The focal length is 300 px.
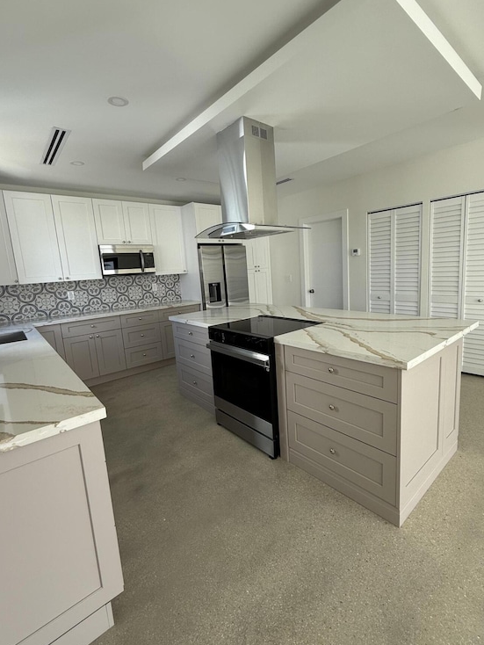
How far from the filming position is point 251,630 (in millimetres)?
1216

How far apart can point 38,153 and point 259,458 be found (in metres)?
3.31

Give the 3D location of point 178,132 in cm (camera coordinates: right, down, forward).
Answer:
(-52, -158, 249)

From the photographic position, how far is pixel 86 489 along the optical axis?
1.15 meters

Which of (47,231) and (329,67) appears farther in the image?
(47,231)

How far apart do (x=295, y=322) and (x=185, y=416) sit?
1431 millimetres

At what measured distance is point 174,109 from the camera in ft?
7.03

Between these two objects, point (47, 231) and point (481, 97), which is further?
point (47, 231)

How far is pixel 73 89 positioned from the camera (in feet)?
6.11

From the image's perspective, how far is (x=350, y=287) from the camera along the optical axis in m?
4.40

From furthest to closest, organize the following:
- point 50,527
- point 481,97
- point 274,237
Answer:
point 274,237, point 481,97, point 50,527

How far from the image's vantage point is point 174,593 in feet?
4.55

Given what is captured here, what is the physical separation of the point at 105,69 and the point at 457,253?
144 inches

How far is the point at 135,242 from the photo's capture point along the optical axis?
14.6 ft

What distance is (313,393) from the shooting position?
189 centimetres

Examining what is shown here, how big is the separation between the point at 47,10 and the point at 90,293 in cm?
352

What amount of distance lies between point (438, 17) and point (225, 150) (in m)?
1.43

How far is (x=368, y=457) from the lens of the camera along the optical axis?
1.66 metres

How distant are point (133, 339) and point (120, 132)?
104 inches

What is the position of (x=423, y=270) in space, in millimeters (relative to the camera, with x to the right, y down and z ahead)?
(2221, -641, 3600)

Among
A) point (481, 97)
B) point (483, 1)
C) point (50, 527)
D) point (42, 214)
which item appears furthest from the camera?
point (42, 214)

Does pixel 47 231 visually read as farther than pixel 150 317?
No

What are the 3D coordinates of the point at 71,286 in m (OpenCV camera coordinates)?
(-2.34, -0.51, 4.27)
